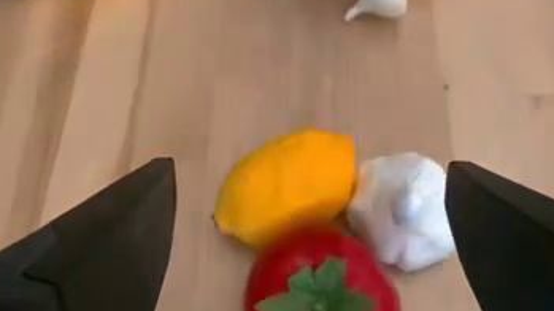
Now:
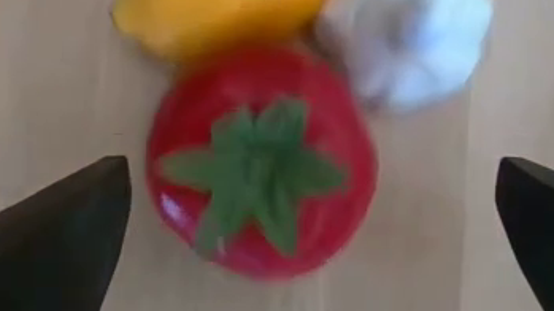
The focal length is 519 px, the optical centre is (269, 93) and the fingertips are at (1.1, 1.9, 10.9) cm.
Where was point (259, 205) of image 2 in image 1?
out of view
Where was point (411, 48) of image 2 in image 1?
[411, 221]
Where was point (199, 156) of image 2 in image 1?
[281, 300]
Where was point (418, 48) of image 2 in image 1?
[415, 221]
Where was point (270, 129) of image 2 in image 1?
[324, 279]
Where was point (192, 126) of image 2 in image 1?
[275, 282]
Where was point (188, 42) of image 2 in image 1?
[265, 231]
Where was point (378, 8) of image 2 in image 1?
[385, 197]
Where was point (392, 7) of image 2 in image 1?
[394, 194]
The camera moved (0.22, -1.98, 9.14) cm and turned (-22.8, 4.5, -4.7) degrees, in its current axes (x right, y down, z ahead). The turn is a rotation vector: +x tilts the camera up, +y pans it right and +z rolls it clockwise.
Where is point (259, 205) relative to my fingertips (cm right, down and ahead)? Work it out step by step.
In image 1: out of view, so can't triangulate
Depth by eye ~ 12.5 cm
Right of the camera = (x - centre x) * depth / focal length = (259 - 269) * 12.5 / 519 = -0.2 cm
Down from the camera = (y - centre y) * depth / focal length = (205 - 93) * 12.5 / 519 = 2.7 cm
Offset = (right, down, depth) - fingertips = (-0.2, 2.7, 12.5) - (1.1, 1.9, 10.9) = (-1.3, 0.8, 1.6) cm
Between the fingers? maybe
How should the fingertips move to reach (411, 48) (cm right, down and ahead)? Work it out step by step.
In image 1: (411, 221)
Lens distortion: small
Without the rotation = (411, 221) rotated by (22.8, -4.5, 4.7) degrees = (363, 20)
Parallax in x = 363 - 411 = -48 px
Pixels from centre = 363 - 269 = 94 px
Depth = (focal length * move right - pixels from centre * move ahead) / parallax = (519 * 0.22 - 94 * 9.14) / (-48) = (114.18 - 859.16) / (-48) = -744.98 / (-48) = 15.5 cm
Right of the camera = (x - centre x) * depth / focal length = (411 - 269) * 15.5 / 519 = 4.2 cm
Down from the camera = (y - centre y) * depth / focal length = (48 - 93) * 15.5 / 519 = -1.3 cm
Offset = (right, down, depth) - fingertips = (4.2, -1.3, 15.5) - (1.1, 1.9, 10.9) = (3.1, -3.2, 4.6) cm
Between the fingers? no
